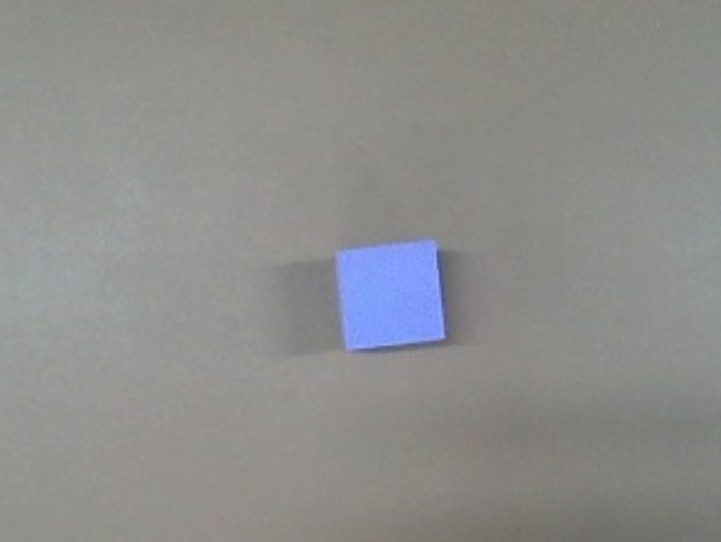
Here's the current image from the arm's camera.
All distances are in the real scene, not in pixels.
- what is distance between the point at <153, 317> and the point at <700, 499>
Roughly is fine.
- Approximately 391 mm
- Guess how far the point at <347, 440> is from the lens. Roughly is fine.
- Approximately 634 mm
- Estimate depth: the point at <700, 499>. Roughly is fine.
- Approximately 644 mm
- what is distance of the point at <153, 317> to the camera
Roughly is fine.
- Approximately 632 mm
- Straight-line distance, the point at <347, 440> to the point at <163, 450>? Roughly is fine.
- Approximately 124 mm
